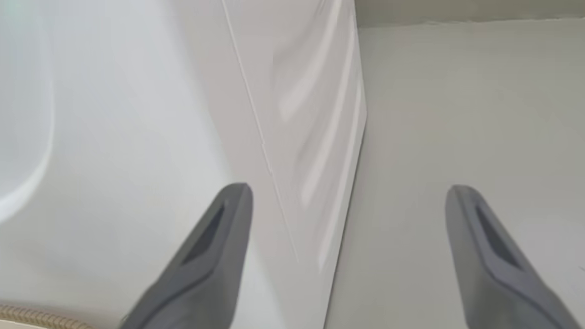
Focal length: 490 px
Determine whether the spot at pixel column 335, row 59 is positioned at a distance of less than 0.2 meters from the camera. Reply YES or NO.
NO
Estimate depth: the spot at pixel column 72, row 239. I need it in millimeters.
379 millimeters
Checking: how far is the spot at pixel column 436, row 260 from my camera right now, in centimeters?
57.3 centimeters
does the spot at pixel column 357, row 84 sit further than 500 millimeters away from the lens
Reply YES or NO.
YES
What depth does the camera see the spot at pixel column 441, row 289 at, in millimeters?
542 millimeters
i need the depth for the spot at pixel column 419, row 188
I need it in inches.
26.3 inches
